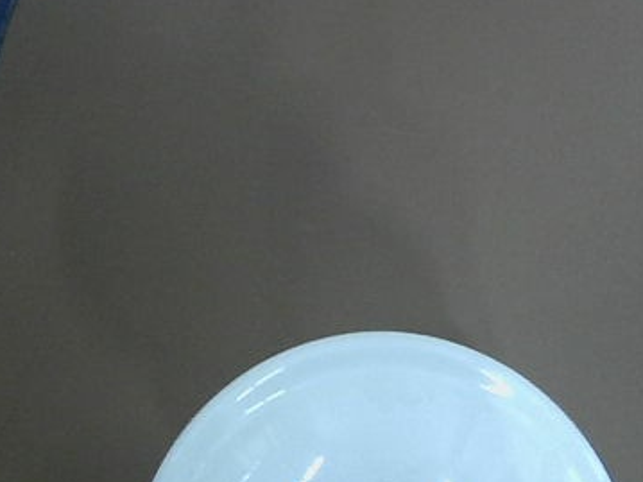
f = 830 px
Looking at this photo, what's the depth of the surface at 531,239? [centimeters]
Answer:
About 32.1 cm.
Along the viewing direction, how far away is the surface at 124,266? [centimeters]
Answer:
About 32.5 cm.
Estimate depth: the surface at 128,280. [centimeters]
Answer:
About 32.5 cm.
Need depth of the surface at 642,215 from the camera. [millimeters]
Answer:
About 320 mm.
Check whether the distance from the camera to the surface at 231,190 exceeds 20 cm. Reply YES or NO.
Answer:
YES.
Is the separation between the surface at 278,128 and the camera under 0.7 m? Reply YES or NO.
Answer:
YES.
